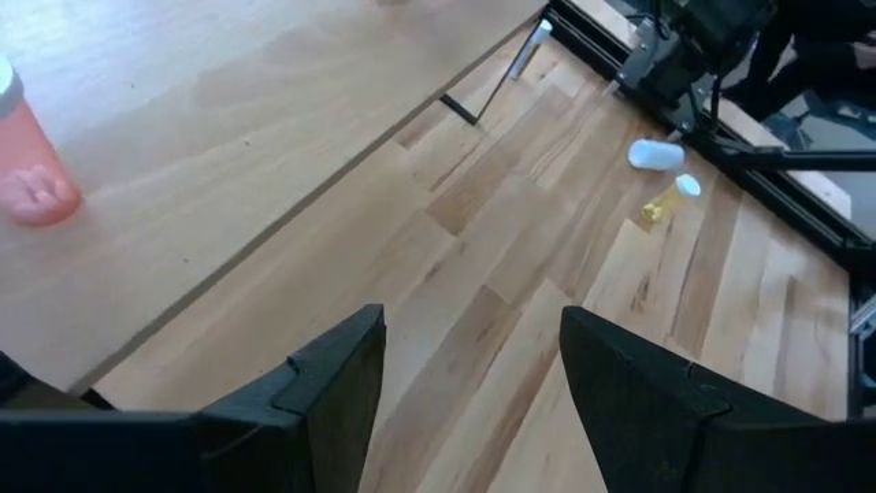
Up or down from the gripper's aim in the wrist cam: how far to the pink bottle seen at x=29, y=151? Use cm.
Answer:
up by 3.8
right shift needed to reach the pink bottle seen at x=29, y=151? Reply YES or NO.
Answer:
NO
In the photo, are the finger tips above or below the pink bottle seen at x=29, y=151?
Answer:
below
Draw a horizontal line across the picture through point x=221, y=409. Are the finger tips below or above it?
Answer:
above
